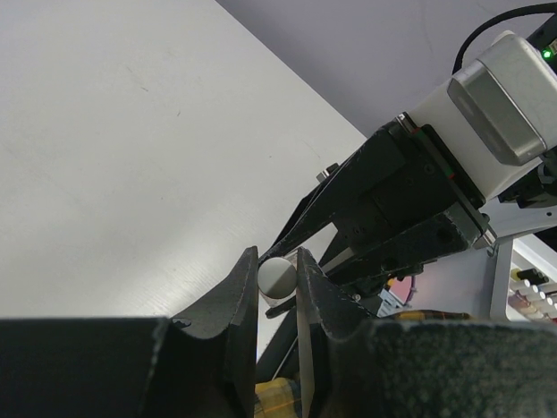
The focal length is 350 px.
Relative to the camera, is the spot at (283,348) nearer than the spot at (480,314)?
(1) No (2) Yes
2
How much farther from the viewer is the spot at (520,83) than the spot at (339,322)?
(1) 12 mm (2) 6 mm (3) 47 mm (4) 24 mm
3
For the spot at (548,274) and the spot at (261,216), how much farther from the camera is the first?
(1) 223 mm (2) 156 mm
2
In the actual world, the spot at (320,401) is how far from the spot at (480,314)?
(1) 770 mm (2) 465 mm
1
